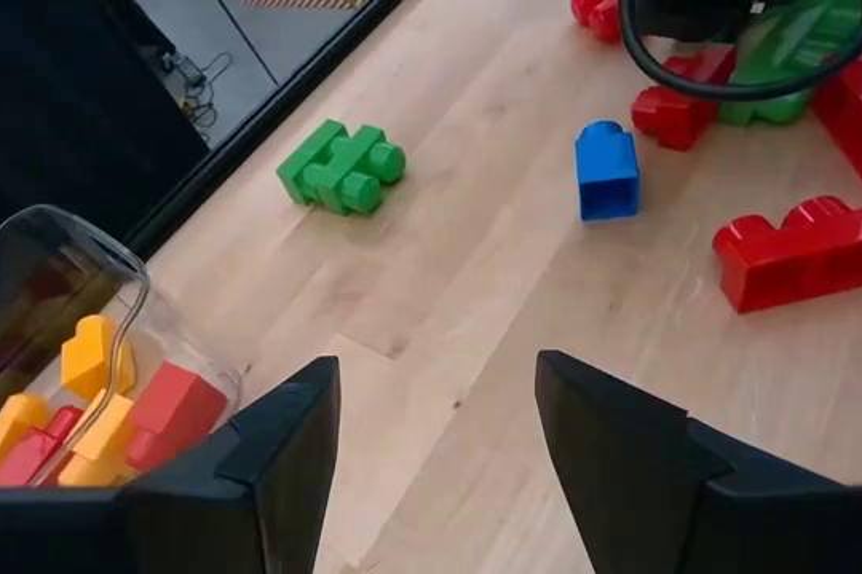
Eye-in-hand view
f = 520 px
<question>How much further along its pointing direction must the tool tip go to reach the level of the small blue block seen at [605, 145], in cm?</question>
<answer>The small blue block seen at [605, 145]: 21.5 centimetres.</answer>
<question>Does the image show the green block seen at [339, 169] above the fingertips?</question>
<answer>Yes.</answer>
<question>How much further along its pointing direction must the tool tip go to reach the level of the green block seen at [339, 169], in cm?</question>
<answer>The green block seen at [339, 169]: 28.4 centimetres.</answer>
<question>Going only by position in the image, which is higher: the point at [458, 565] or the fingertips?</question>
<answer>In the image, the fingertips appear higher than the point at [458, 565].</answer>
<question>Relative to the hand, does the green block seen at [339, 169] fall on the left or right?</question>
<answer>The answer is left.</answer>
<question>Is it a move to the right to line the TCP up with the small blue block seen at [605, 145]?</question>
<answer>Yes</answer>
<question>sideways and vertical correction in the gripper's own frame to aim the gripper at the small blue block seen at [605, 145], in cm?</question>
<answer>The gripper should go 11.8 centimetres right and 3.3 centimetres up.</answer>
